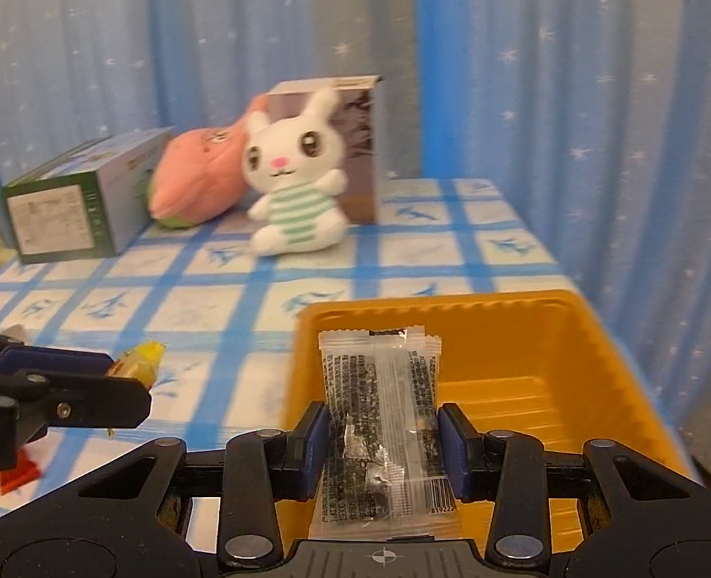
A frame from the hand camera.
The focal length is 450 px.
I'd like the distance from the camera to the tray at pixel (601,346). Roughly 11 inches.
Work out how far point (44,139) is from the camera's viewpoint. About 39 inches from the camera.
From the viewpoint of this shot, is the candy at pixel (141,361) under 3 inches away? no
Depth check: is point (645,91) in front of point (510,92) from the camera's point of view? yes
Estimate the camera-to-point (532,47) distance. Depth: 24 inches.
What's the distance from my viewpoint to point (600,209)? It's roughly 27 inches from the lens.
